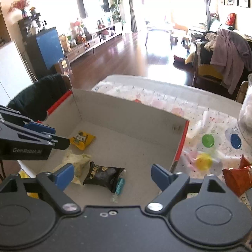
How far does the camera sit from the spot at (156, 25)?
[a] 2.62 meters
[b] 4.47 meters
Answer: a
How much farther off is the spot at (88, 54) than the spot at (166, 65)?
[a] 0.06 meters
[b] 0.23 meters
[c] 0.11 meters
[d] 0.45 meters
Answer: d
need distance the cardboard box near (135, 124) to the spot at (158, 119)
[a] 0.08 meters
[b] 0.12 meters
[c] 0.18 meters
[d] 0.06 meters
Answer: d
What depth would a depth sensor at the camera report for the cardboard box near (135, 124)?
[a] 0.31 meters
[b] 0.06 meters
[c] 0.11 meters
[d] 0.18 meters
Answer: a
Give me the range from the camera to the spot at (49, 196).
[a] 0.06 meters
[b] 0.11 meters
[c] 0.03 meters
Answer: a
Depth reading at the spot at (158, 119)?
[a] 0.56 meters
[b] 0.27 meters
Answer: b
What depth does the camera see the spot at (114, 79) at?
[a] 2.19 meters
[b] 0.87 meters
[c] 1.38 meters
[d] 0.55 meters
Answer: d
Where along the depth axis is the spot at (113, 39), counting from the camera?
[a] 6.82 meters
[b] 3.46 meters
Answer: b
